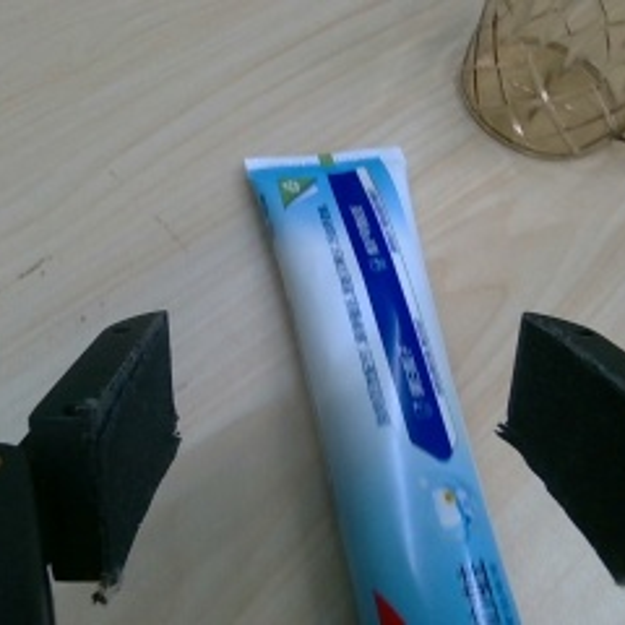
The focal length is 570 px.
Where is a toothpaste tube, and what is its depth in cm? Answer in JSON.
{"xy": [425, 569], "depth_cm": 13.1}
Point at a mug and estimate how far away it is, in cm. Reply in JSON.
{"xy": [571, 61], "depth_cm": 19.6}
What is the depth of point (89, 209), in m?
0.202
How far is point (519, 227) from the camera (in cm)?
21.4
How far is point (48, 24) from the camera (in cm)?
23.6
